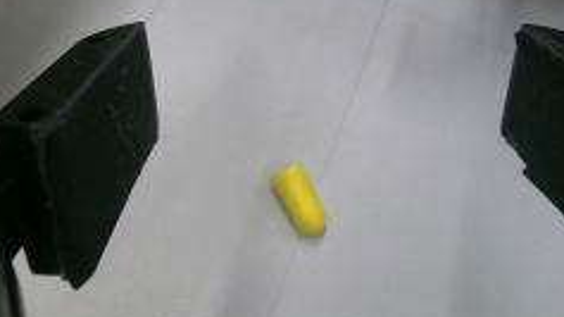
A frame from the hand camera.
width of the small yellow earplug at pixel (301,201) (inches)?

My estimate is 0.5 inches.

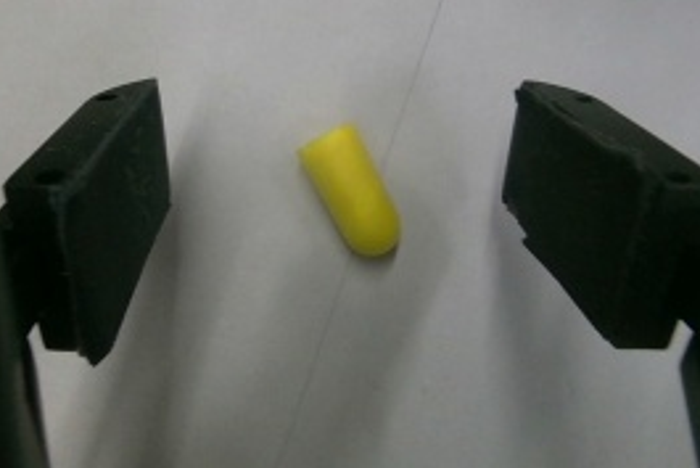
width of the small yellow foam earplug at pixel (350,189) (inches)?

My estimate is 0.5 inches.

